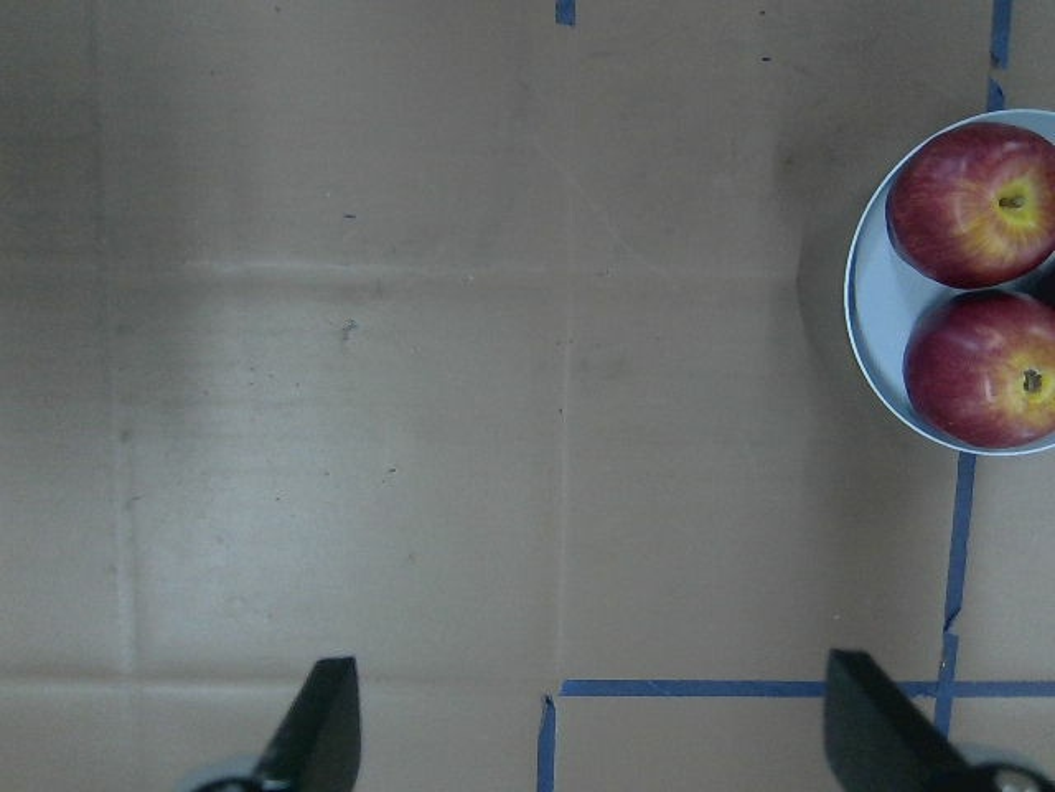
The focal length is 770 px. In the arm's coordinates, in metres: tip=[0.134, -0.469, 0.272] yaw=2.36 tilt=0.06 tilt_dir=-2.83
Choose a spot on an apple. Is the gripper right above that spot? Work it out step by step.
Apple: at (973, 198)
Spot straight below the gripper: (544, 475)
Error right in the picture ≈ 0.198 m
Error up in the picture ≈ 0.136 m
Picture right, in the arm's axes = (cos(yaw), sin(yaw)) = (cos(2.36), sin(2.36)) = (-0.710, 0.704)
Picture up, in the arm's axes = (-sin(yaw), cos(yaw)) = (-0.704, -0.710)
Move = error right · picture right + error up · picture up = 0.198 · (-0.710, 0.704) + 0.136 · (-0.704, -0.710) = (-0.236, 0.043) m
Goal = tip + move = (0.134, -0.469) + (-0.236, 0.043) = (-0.102, -0.426) m
Distance to move = √((-0.236)² + 0.043²) = 0.240 m
Lined up (within 0.02 m)? 0.240 ≥ 0.02, so no
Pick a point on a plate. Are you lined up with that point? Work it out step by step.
Plate: at (887, 296)
Spot straight below the gripper: (544, 475)
Error right in the picture ≈ 0.189 m
Error up in the picture ≈ 0.096 m
Picture right, in the arm's axes = (cos(yaw), sin(yaw)) = (cos(2.36), sin(2.36)) = (-0.710, 0.704)
Picture up, in the arm's axes = (-sin(yaw), cos(yaw)) = (-0.704, -0.710)
Move = error right · picture right + error up · picture up = 0.189 · (-0.710, 0.704) + 0.096 · (-0.704, -0.710) = (-0.202, 0.065) m
Goal = tip + move = (0.134, -0.469) + (-0.202, 0.065) = (-0.068, -0.404) m
Distance to move = √((-0.202)² + 0.065²) = 0.212 m
Lined up (within 0.02 m)? 0.212 ≥ 0.02, so no
